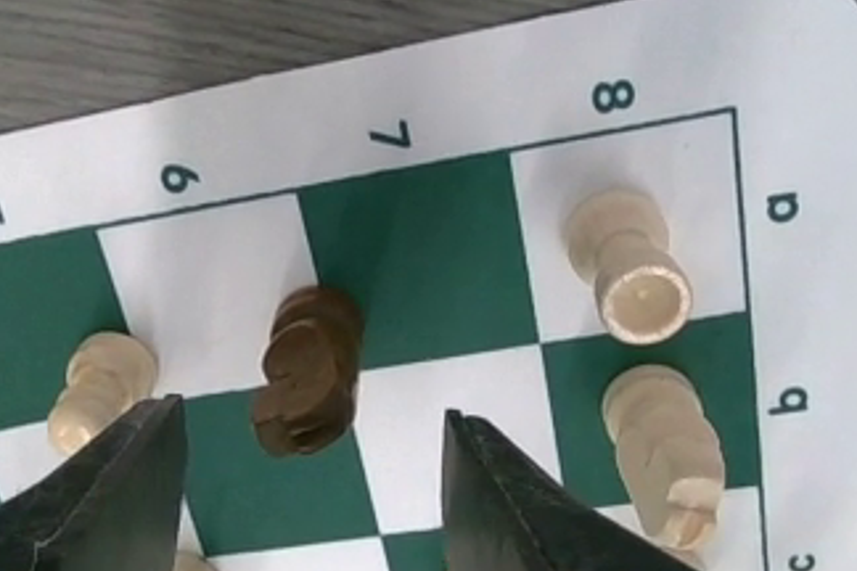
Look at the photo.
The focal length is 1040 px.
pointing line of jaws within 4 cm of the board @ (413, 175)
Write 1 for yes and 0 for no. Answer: 1
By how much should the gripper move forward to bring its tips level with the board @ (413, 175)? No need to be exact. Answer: 2 in
